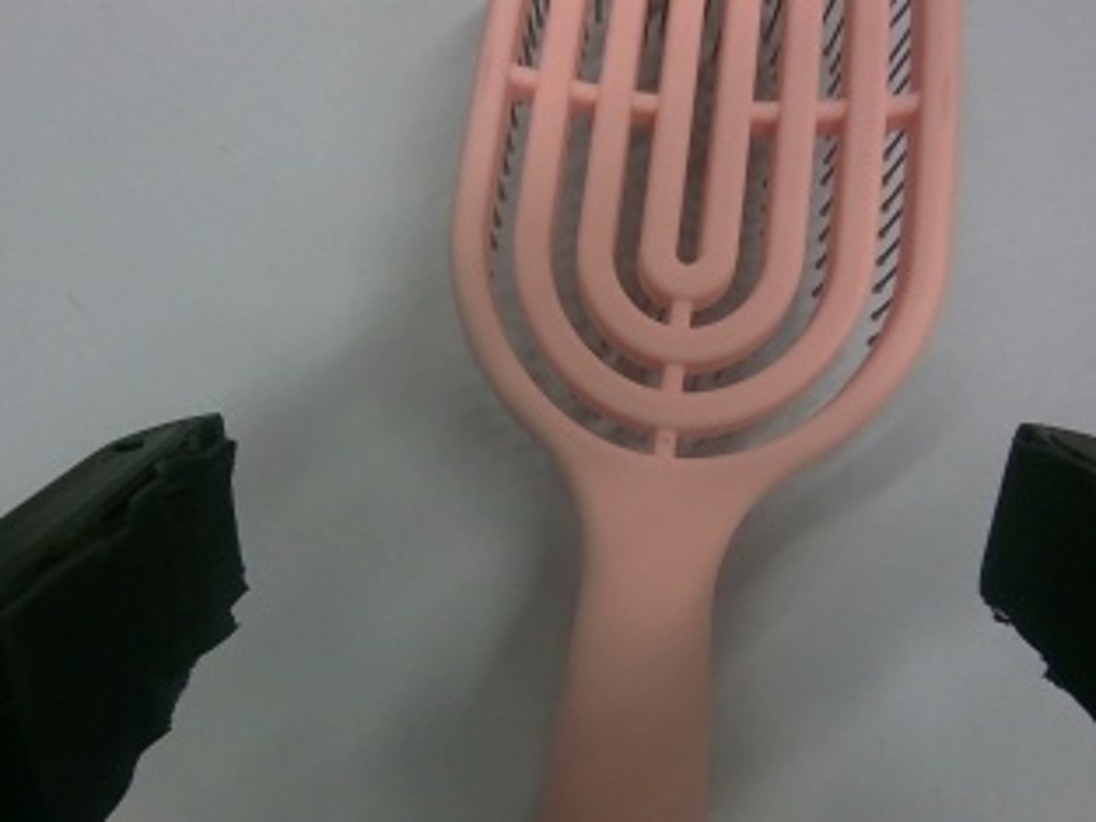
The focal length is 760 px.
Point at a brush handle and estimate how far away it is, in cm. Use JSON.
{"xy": [628, 753], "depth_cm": 10.4}
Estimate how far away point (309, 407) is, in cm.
15.0
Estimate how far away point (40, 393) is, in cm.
15.7
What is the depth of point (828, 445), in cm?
11.0
